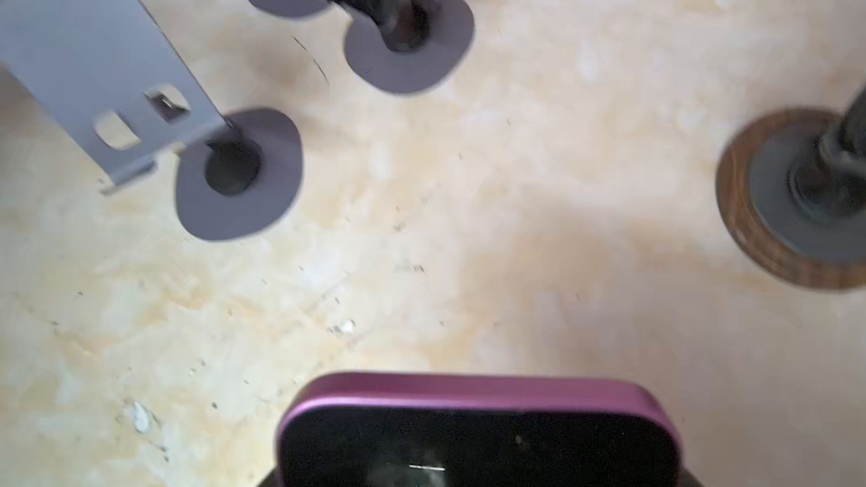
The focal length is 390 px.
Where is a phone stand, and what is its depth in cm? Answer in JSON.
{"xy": [70, 31], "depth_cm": 15.8}
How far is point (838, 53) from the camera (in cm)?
22.5
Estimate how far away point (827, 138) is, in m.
0.148
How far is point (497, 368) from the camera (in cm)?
19.8
